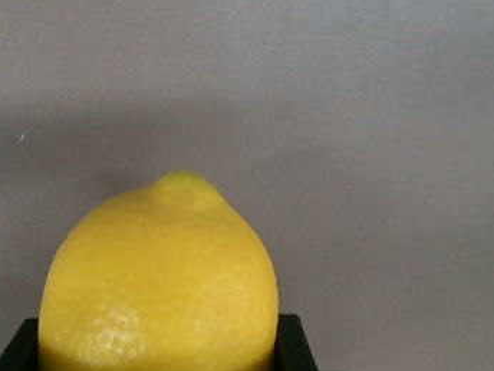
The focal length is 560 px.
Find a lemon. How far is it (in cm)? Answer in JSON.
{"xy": [157, 330], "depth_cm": 12.2}
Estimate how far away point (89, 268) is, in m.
0.131
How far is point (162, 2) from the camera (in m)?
0.197
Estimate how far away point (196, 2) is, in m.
0.197
